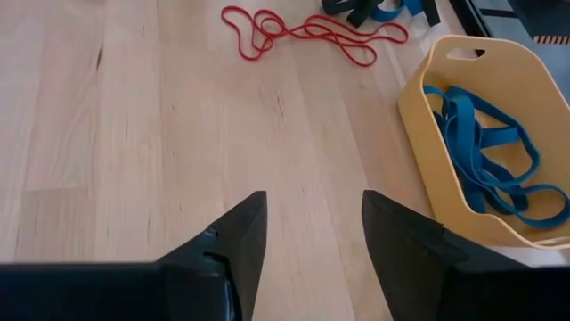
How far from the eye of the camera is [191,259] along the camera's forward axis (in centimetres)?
6.1

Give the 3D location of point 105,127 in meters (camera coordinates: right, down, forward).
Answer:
(-0.150, -0.027, 0.241)

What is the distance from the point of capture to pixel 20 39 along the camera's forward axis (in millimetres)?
251

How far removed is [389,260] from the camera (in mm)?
84

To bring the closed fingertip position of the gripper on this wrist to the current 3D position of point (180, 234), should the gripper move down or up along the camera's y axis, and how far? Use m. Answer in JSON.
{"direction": "down", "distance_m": 0.040}

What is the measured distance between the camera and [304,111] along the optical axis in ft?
0.983

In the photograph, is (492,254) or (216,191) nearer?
(492,254)

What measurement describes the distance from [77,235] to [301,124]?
208 millimetres

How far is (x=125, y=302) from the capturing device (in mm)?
35

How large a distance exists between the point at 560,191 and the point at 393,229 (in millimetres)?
314

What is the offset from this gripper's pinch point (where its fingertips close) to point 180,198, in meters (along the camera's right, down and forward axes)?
(-0.095, 0.013, 0.125)

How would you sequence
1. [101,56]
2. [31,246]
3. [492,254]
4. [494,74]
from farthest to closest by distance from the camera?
1. [494,74]
2. [101,56]
3. [31,246]
4. [492,254]

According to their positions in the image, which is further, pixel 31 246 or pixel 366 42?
pixel 366 42

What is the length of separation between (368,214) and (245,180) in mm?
168

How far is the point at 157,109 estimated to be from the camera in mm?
259

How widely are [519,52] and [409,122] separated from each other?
0.139 meters

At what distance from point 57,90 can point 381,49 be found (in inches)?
13.78

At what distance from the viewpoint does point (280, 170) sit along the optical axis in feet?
0.875

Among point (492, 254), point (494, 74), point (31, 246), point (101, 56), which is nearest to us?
point (492, 254)

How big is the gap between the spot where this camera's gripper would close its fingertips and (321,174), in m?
0.169

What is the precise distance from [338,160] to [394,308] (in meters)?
0.210

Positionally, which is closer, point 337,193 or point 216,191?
point 216,191

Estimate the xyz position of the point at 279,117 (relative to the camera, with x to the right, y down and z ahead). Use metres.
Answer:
(-0.005, -0.042, 0.289)

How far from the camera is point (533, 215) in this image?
297 mm

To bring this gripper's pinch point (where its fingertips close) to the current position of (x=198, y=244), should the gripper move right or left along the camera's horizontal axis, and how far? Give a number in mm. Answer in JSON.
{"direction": "left", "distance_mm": 31}

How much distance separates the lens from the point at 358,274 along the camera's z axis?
24.8cm

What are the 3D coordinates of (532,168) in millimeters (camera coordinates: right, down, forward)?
(256, 9, 295)
